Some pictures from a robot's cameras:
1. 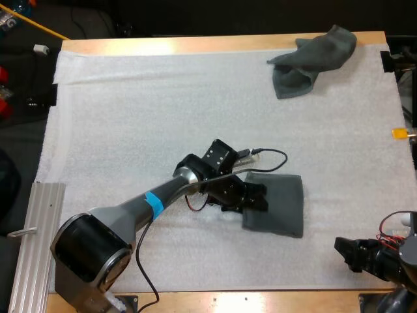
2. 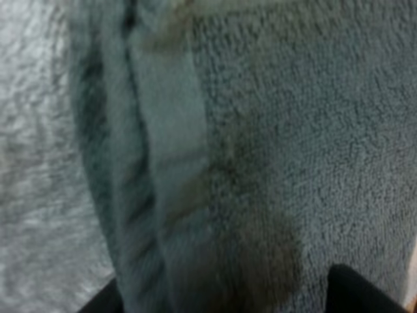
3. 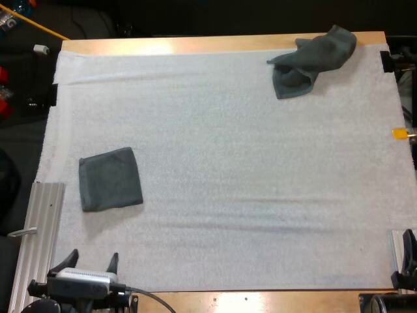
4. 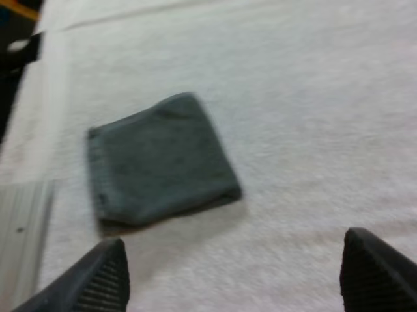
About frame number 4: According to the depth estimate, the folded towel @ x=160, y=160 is 41.4 cm from the camera.
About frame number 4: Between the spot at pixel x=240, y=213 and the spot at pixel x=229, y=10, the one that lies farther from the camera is the spot at pixel x=229, y=10.
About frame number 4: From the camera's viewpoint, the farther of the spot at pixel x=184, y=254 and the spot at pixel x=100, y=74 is the spot at pixel x=100, y=74.
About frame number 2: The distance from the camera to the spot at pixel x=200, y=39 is 9.2 cm.
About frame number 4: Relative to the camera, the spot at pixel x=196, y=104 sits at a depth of 44.7 cm.
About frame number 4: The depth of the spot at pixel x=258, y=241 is 36.6 cm.
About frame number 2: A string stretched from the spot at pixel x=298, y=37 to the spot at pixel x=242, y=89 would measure 2.0 cm.
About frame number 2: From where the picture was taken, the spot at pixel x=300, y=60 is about 10.5 cm away.
